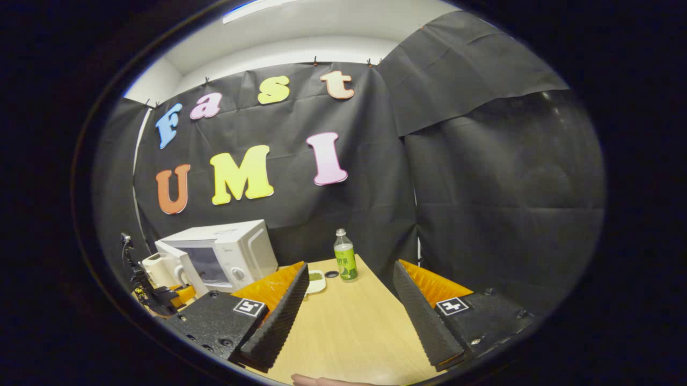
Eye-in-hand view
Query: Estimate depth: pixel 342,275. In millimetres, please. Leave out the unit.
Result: 516
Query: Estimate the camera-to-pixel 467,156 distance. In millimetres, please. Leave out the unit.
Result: 537
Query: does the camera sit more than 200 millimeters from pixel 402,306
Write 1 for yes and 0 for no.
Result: 1
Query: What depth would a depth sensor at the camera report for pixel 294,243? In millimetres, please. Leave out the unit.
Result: 801
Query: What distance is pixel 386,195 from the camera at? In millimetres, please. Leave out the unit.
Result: 907
